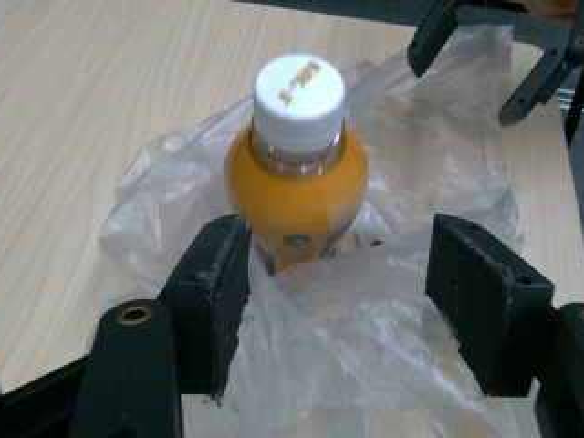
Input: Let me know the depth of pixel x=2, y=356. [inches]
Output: roughly 9.5 in
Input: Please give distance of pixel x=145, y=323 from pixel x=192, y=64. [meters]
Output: roughly 0.348 m
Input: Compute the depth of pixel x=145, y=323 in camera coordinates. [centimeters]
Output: roughly 6.4 cm
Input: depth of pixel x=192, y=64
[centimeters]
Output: roughly 36.6 cm
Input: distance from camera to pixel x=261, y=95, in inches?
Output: roughly 4.8 in
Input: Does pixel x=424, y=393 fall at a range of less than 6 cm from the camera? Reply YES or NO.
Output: NO
